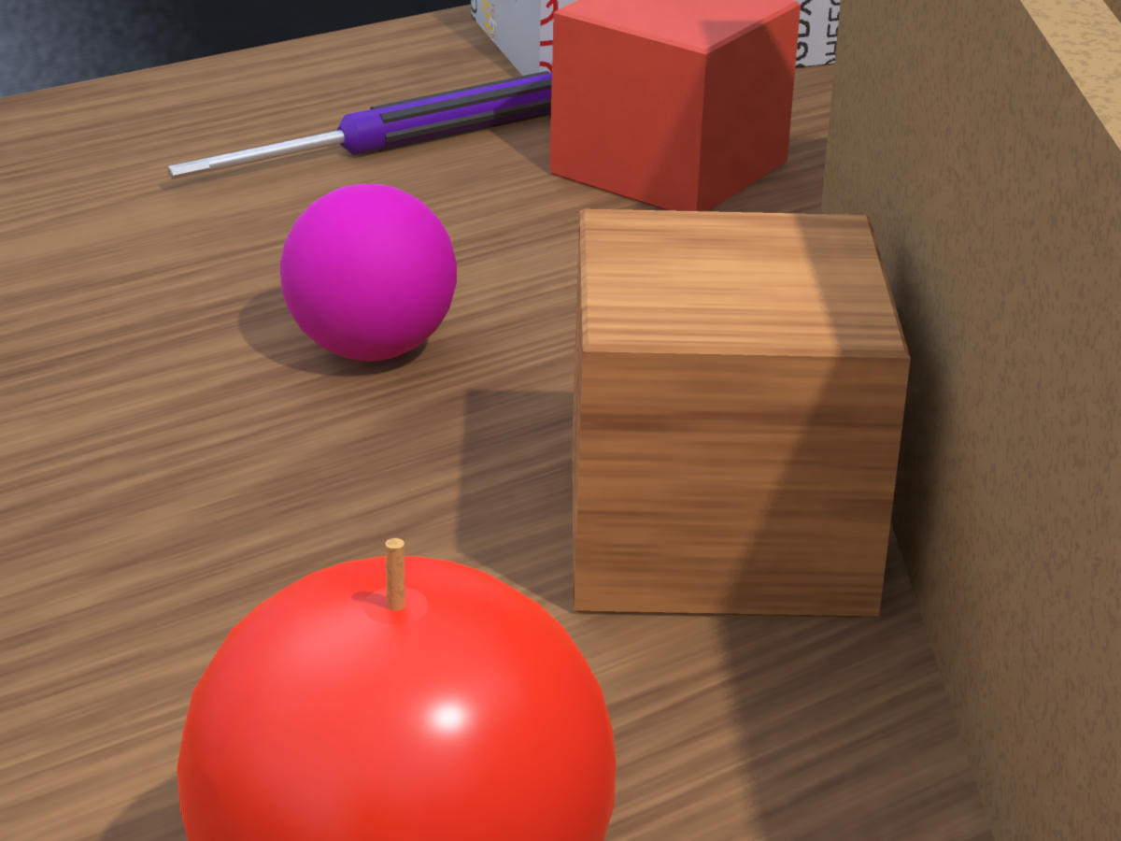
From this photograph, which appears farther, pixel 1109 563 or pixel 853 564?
pixel 853 564

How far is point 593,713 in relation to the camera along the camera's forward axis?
302 mm

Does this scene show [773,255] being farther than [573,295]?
No

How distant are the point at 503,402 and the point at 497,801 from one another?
0.599ft

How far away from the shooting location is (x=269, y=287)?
50.2cm

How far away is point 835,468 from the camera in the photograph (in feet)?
1.242

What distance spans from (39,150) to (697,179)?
0.172 m

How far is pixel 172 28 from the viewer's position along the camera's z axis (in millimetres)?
2376

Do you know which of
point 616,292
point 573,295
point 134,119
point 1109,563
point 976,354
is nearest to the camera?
point 1109,563

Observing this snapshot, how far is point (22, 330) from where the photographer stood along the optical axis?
481 mm

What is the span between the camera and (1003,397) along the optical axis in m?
0.338

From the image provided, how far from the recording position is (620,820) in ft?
1.138

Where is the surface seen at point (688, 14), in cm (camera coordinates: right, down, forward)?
(3.2, -10.0, 53.6)

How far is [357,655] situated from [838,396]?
116mm

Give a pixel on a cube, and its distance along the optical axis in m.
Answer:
(733, 414), 0.373 m

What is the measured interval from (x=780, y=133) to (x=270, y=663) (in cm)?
30.4

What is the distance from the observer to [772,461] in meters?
0.378

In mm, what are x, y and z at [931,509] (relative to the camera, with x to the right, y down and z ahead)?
(66, 16, 388)
